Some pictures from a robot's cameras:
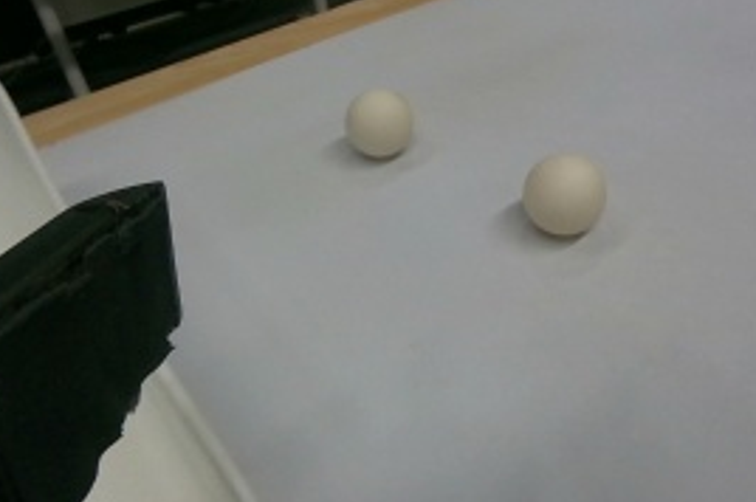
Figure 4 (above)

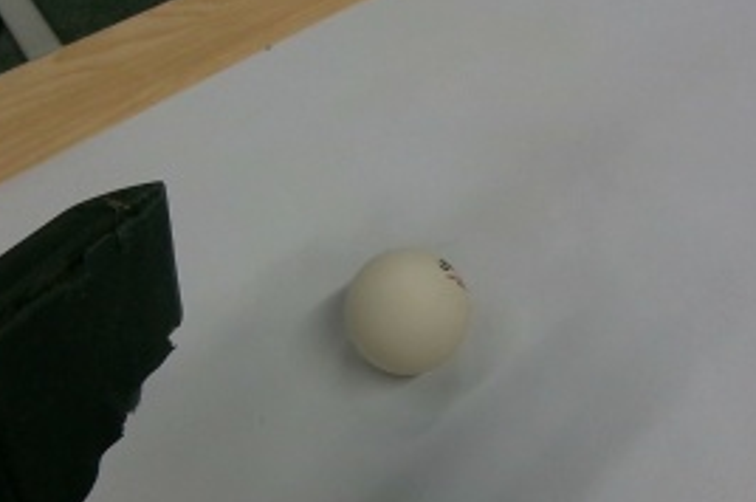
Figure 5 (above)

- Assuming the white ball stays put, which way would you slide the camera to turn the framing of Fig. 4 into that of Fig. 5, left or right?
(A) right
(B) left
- A
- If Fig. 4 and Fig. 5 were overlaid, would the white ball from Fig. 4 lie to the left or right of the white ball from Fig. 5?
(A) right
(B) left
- A
